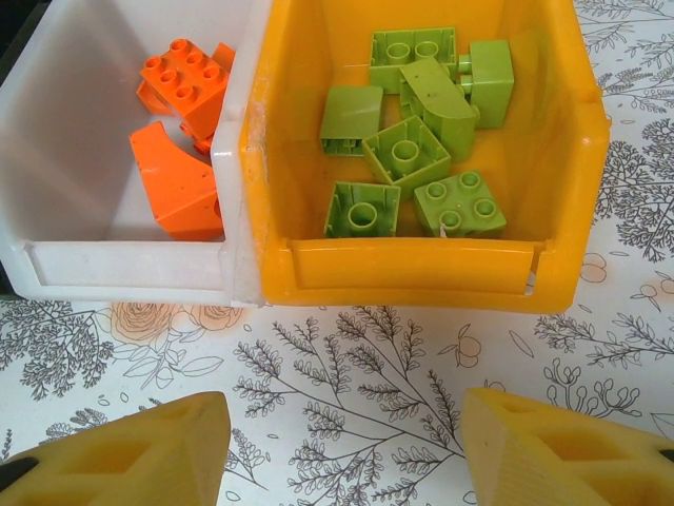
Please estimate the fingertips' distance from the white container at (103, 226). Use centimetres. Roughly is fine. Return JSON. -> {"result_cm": 20}
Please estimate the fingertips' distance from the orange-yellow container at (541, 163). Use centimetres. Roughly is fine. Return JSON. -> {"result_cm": 12}
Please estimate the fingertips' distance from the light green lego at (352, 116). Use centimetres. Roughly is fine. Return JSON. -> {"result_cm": 17}
